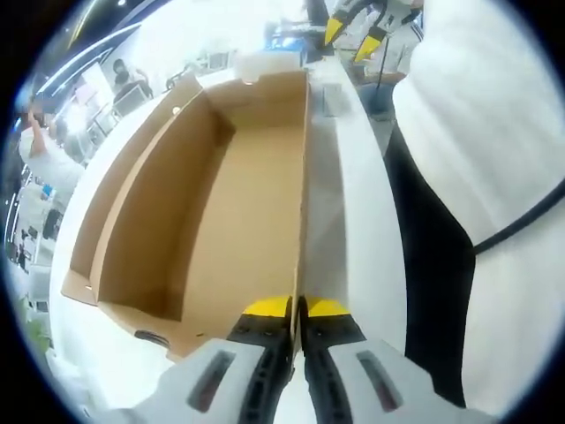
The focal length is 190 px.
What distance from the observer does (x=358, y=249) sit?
0.168 meters

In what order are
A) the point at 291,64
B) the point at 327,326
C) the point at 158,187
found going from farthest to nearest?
1. the point at 291,64
2. the point at 158,187
3. the point at 327,326

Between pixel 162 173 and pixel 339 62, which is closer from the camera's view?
pixel 162 173

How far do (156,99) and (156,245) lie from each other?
840mm

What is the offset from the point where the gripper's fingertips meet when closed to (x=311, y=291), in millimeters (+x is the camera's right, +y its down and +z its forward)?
(19, 16, 31)

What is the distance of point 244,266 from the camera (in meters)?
0.169

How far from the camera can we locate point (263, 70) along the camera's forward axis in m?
0.202

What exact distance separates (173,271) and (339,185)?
20.9 cm

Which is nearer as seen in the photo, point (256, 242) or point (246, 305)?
point (246, 305)

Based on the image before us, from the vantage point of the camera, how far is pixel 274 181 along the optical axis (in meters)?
0.212

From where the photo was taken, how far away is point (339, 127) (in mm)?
253

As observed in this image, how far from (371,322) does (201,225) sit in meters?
0.200

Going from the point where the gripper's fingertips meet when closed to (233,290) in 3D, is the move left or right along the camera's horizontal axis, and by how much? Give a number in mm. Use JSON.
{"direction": "left", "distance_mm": 52}

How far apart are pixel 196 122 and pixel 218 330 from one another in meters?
0.247

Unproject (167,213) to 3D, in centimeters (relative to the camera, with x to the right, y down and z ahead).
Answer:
(-13.4, -0.3, 16.9)

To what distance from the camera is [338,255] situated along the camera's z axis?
16.7 centimetres

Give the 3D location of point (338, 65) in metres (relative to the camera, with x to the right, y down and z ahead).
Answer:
(0.137, -0.443, 0.409)

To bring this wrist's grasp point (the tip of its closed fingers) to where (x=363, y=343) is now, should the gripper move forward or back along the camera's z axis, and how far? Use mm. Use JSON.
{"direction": "back", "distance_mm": 69}

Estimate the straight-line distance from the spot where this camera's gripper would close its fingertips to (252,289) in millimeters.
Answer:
49

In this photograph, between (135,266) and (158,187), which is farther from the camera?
(158,187)

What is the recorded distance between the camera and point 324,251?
171mm

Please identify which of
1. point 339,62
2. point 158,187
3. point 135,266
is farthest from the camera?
point 339,62

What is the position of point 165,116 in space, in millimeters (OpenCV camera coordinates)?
(-223, -175, 237)

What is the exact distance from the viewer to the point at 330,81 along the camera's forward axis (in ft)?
1.128

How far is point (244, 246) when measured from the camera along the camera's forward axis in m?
0.178

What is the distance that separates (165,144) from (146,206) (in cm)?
7.1

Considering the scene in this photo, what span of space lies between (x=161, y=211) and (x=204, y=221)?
0.053m
